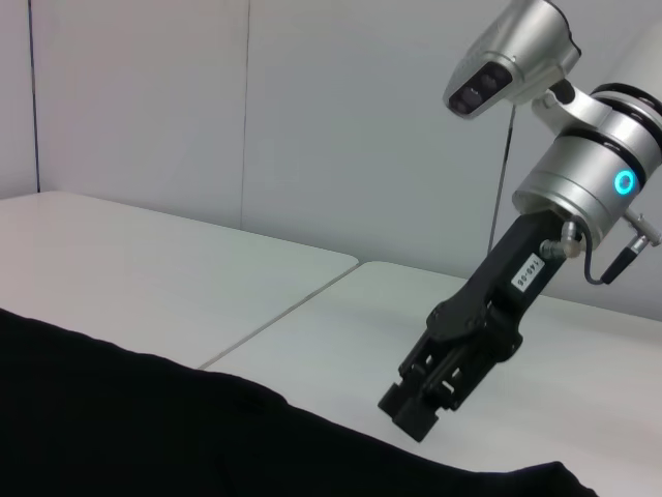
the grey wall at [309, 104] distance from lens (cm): 88.6
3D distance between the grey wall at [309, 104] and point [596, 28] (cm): 37.0
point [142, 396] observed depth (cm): 47.2
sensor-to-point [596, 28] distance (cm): 73.6
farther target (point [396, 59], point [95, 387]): point [396, 59]
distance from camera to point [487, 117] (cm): 80.3
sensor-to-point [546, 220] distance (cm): 41.3
